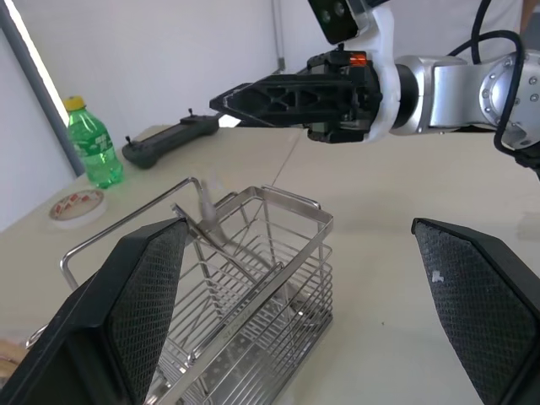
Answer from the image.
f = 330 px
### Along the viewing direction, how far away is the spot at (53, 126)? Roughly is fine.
I'd estimate 0.83m.

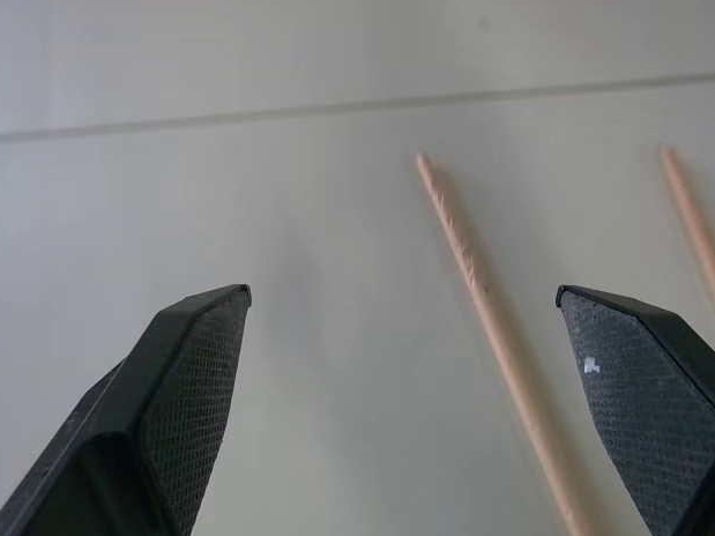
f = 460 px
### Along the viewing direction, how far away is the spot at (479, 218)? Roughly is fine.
I'd estimate 0.16m.

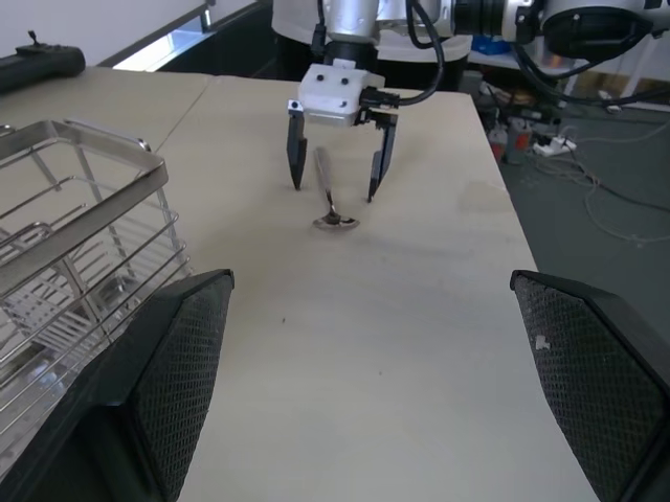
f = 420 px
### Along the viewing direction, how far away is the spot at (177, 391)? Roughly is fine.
I'd estimate 0.07m.

